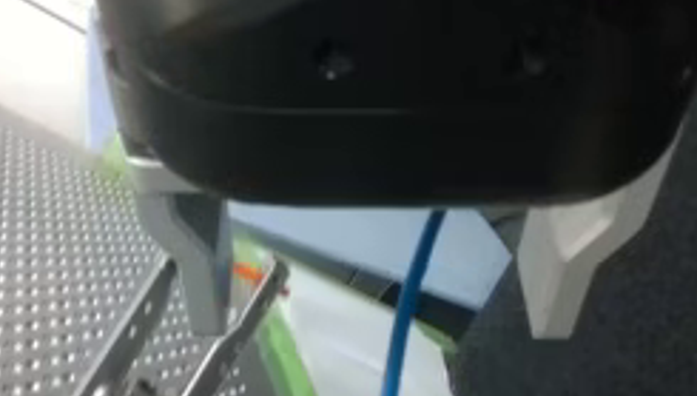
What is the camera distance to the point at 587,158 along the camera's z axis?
0.090 m

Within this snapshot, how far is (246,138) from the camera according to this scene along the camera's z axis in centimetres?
8.8

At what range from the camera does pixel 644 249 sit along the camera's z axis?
834mm

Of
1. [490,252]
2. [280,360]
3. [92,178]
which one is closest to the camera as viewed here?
[280,360]

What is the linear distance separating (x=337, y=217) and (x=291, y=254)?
0.130 meters

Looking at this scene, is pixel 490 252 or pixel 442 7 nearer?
pixel 442 7

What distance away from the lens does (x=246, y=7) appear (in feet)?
0.257

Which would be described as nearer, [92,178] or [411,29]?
[411,29]

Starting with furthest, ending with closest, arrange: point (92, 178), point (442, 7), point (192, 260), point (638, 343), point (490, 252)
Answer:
point (490, 252) > point (638, 343) > point (92, 178) > point (192, 260) > point (442, 7)

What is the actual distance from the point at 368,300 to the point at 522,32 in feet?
2.937

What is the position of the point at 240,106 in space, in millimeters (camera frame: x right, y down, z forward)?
(-11, -9, 85)

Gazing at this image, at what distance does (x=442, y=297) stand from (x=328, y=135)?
967 millimetres

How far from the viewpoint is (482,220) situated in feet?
4.499

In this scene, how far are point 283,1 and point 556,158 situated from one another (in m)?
0.032

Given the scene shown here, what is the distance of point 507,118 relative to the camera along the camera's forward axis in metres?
0.086

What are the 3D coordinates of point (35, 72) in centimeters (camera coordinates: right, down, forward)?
(-44.1, -17.6, 122.4)

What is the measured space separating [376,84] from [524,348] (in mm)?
824

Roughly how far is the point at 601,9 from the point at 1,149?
68.2 cm

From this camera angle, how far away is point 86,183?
0.737 meters

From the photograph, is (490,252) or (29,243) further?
(490,252)

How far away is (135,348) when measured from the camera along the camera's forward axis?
204 millimetres

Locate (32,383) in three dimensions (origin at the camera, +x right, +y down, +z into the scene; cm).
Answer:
(-15.5, 9.0, 41.4)

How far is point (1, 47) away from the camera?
3.985 ft
